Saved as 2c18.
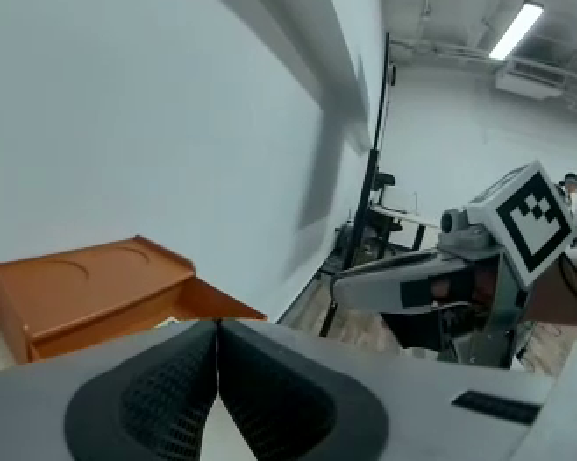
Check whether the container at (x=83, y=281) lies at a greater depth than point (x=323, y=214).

no

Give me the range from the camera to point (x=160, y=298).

Depth: 38.5cm.

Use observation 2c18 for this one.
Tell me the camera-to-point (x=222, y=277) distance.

Looks like 96.6cm.

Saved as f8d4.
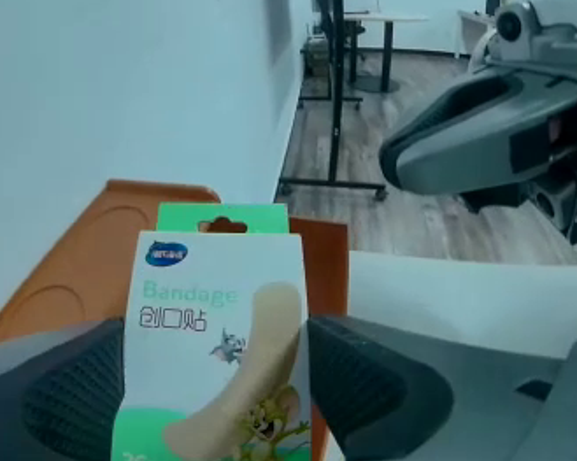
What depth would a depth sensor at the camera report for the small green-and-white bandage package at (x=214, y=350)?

That's 9.3cm.

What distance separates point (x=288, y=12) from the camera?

The depth is 193.3cm.

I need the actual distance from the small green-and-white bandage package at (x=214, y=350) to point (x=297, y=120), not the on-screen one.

The distance is about 289.9cm.

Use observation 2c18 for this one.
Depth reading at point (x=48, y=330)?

Approximately 21.0cm.

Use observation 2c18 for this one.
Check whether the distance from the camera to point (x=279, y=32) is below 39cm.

no

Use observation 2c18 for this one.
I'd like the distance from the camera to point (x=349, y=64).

127.9cm.

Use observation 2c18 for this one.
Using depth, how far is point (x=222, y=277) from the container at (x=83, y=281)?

Straight line: 66.5cm.

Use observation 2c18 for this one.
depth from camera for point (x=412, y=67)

Roughly 521.2cm from the viewpoint.

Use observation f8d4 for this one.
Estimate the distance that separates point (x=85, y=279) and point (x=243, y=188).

Straight line: 86.3cm.

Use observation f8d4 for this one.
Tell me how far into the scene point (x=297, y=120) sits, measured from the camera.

272.0cm, roughly.

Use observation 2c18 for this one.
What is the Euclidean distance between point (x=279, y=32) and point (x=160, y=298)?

That's roughly 100.4cm.

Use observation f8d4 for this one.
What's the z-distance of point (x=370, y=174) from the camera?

The depth is 207.6cm.

